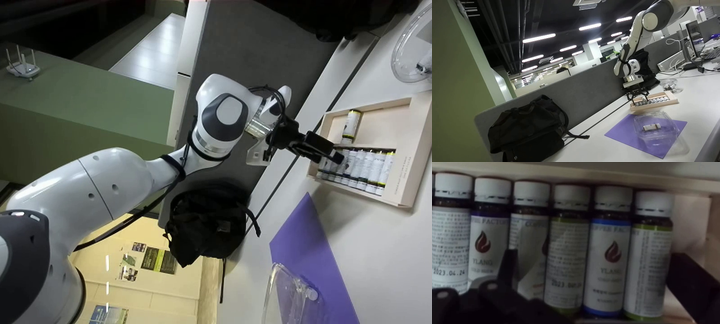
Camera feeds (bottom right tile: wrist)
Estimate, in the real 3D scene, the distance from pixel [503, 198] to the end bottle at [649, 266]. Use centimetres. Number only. 9.0
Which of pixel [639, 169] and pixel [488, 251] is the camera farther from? pixel [639, 169]
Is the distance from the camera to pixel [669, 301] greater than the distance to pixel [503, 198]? yes
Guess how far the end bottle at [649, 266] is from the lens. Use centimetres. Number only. 16.1
